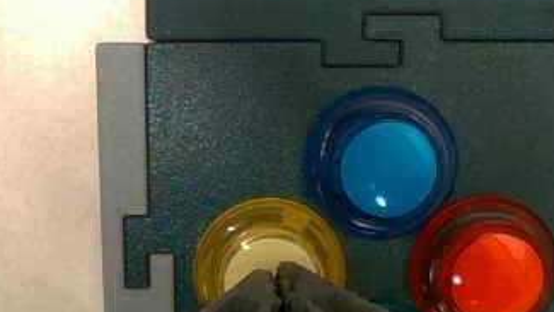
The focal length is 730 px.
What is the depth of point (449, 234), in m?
0.155
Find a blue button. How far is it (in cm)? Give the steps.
Position in the image: (386, 159)
Endpoints: (389, 120), (389, 217)
Size in the image = 217 - 120 = 97 px
Actual size ≈ 2.0 cm
Depth = focal length * actual size / size in the image = 730 * 2.0 / 97 = 15.1 cm
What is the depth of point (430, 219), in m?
0.159
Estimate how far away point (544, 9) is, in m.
0.154
